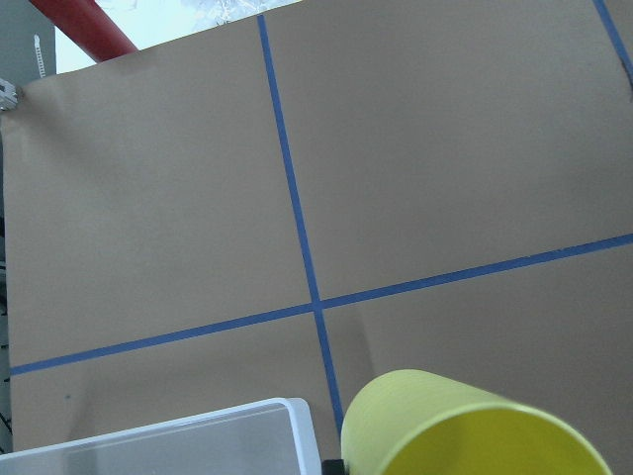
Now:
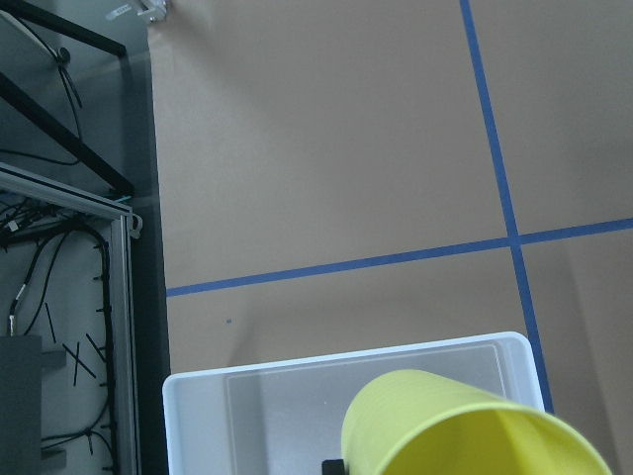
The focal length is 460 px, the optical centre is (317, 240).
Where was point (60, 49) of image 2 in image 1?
out of view
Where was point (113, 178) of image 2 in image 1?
hidden
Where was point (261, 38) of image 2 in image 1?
[102, 125]
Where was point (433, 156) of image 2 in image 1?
[250, 231]
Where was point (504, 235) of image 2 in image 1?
[309, 300]
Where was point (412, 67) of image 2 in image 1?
[232, 151]
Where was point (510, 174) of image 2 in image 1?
[314, 246]
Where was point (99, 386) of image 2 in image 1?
hidden
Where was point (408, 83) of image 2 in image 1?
[229, 165]
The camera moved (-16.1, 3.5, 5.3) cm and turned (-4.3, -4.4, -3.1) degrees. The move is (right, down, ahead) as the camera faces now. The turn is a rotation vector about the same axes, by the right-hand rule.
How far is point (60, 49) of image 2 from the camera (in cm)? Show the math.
In image 1: out of view, so can't triangulate
Depth by eye: about 177.2 cm
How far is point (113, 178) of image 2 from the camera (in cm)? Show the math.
In image 1: hidden, so can't triangulate
Depth by eye: about 150.6 cm
